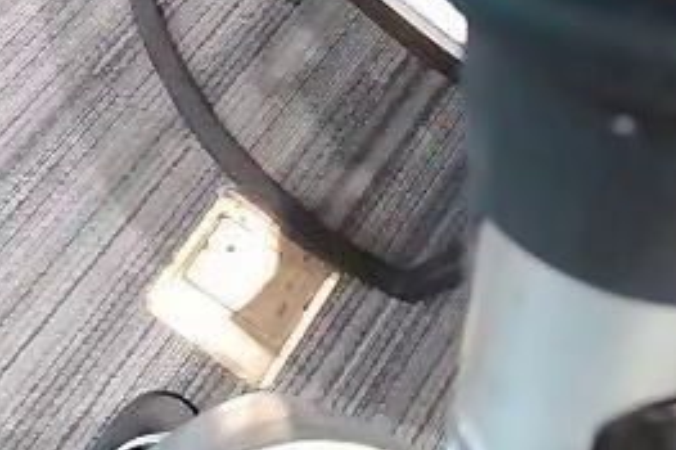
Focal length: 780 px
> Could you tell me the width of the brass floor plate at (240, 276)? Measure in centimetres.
approx. 11 centimetres
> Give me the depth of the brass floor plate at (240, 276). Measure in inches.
approx. 24 inches
